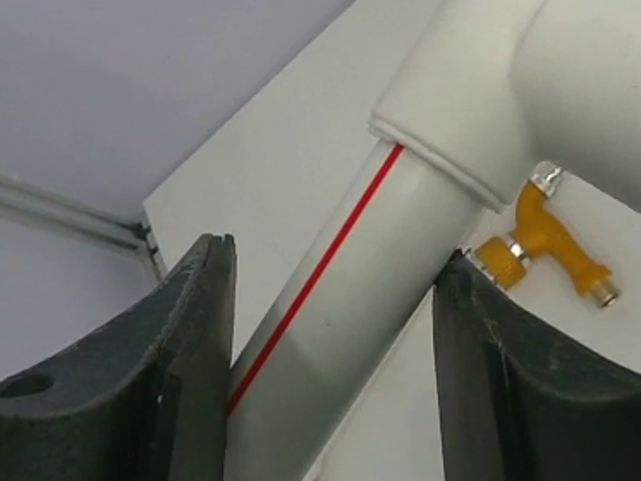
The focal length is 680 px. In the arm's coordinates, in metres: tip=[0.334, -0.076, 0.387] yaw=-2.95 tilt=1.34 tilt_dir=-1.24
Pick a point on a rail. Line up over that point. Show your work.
Rail: pixel (351, 263)
Going straight down, the gripper lands at: (637, 403)
Gap right in the picture: about 0.017 m (measured in the arm's xy plane; from this camera angle, the point appears left of the landing spot)
Gap up in the picture: about -0.009 m (measured in the arm's xy plane; from this camera angle, the point appears above the landing spot)
Picture right, in the arm's axes = (cos(yaw), sin(yaw)) = (cos(-2.95), sin(-2.95)) = (-0.982, -0.190)
Picture up, in the arm's axes = (-sin(yaw), cos(yaw)) = (0.190, -0.982)
Move = gap right * picture right + gap up * picture up = 0.017 * (-0.982, -0.190) + (-0.009) * (0.190, -0.982) = (-0.018, 0.006) m
Target = tip + move = (0.334, -0.076) + (-0.018, 0.006) = (0.316, -0.070) m
Distance to move = sqrt((-0.018)^2 + 0.006^2) = 0.019 m
Already lined up (within 0.02 m)? 0.019 < 0.02, so yes
